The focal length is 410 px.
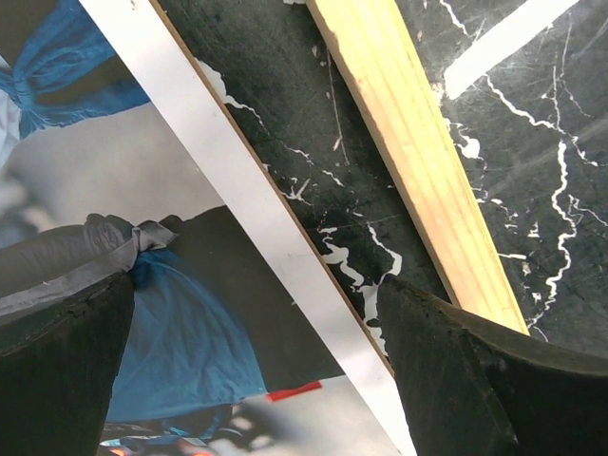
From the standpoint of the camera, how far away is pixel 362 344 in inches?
6.49

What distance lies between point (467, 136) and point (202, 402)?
0.482 ft

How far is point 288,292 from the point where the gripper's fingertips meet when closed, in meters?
0.01

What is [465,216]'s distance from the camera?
0.14 meters

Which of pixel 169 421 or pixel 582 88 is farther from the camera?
pixel 169 421

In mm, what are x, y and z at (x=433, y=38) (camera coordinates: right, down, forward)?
(36, -54, 121)

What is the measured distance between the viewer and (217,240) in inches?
5.50

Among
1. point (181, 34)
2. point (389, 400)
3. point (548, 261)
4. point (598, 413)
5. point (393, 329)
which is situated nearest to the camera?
point (598, 413)

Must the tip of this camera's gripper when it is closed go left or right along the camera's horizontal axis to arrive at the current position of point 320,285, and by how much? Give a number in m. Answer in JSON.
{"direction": "right", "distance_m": 0.024}

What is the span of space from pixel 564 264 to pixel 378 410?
0.10m

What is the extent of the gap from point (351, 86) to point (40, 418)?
4.47 inches

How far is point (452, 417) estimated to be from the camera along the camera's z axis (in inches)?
3.80

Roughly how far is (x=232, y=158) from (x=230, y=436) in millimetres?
132

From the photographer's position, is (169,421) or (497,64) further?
(169,421)

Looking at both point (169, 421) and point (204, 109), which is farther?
point (169, 421)

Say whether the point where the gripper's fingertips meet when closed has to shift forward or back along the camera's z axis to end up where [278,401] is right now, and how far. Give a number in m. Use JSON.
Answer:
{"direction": "forward", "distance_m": 0.029}

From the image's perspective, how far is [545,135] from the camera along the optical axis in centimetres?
13.7

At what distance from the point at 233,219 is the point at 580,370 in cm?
9.9

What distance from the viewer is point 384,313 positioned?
148 millimetres

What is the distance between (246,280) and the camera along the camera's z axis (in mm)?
148

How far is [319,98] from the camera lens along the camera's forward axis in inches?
4.92

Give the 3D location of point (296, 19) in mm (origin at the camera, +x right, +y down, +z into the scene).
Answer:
(-2, -58, 115)

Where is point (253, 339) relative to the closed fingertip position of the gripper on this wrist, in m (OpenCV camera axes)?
(-0.002, 0.025, 0.013)

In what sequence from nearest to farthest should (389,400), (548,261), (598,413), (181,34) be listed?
1. (598,413)
2. (181,34)
3. (548,261)
4. (389,400)

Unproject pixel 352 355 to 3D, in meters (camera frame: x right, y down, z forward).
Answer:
(0.019, 0.051, 0.167)

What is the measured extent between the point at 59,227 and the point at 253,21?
0.302 feet

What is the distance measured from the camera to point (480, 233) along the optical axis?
143 millimetres
